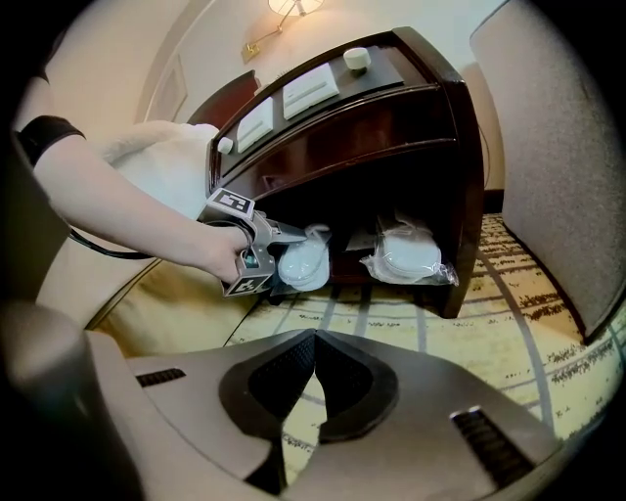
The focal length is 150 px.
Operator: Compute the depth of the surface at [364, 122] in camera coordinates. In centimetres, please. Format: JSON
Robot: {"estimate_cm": 13.8}
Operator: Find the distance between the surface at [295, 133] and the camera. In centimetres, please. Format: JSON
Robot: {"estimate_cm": 17.3}
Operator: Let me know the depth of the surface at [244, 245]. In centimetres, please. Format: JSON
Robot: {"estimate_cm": 19.3}
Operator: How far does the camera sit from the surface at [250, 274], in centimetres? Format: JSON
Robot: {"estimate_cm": 18.2}
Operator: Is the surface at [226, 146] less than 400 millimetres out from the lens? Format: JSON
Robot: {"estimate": true}
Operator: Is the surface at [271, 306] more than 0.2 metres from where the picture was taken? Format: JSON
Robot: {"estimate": true}
